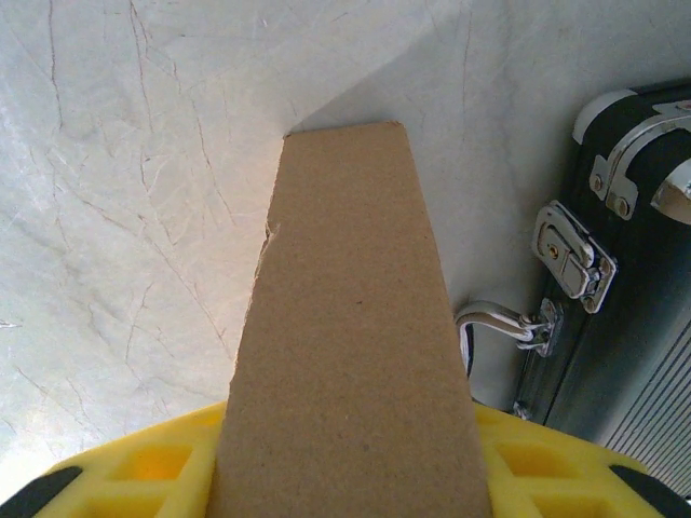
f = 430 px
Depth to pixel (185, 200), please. About 15.6 cm from the camera.
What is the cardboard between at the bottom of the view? The two yellow gripper fingers
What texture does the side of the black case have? Parallel ridges
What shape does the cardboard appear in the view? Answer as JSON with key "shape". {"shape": "trapezoid"}
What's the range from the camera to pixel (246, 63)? 12.7 cm or so.
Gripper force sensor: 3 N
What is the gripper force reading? The gripper force sensor reads 3 N.
